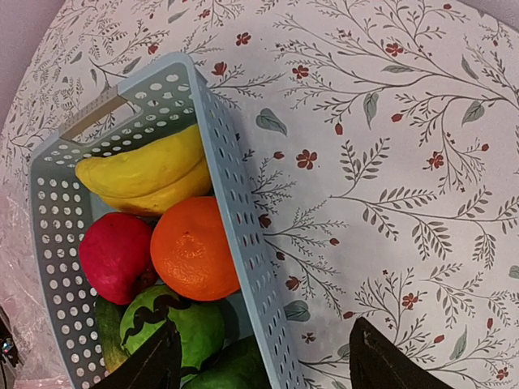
The sideways direction that takes the gripper toward the banana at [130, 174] is left.
To get the green toy watermelon at [199, 322] to the position of the banana at [130, 174], move it in camera terms 5 centimetres left, 10 centimetres up and 1 centimetre forward.
Horizontal direction the food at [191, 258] must be moved in the image to align with the gripper: right.
The green toy watermelon is the target; the vertical direction the food needs to travel in the image is down.
